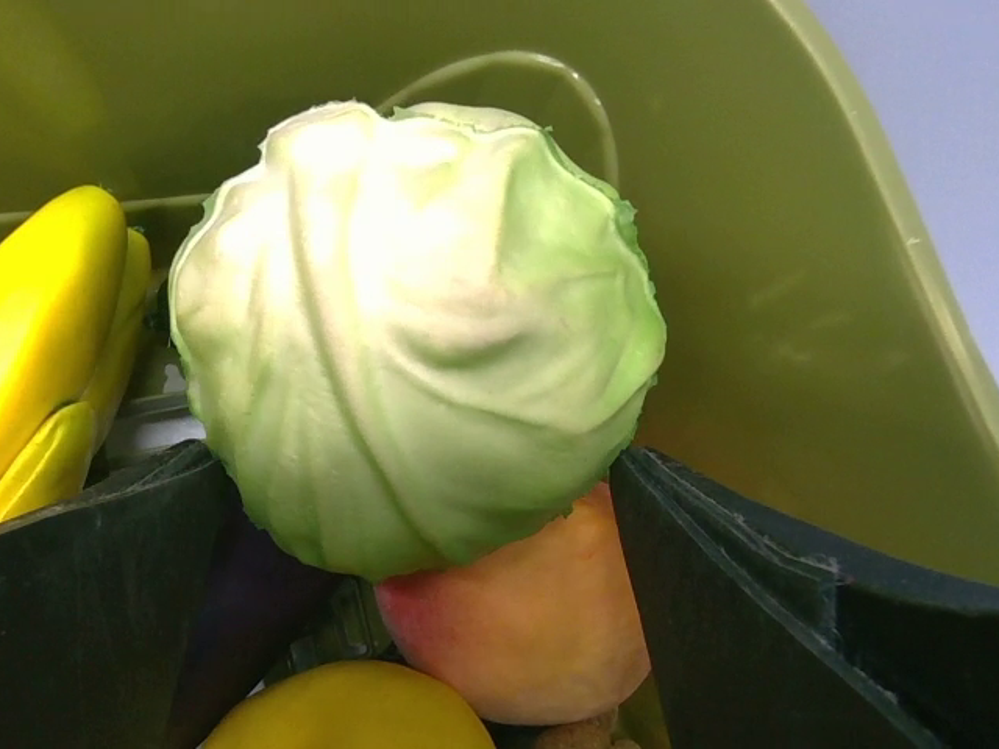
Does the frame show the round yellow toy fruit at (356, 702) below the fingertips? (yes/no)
Yes
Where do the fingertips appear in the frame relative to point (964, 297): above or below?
Below
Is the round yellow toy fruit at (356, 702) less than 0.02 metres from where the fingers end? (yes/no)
No
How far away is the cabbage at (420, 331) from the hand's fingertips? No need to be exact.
6 centimetres
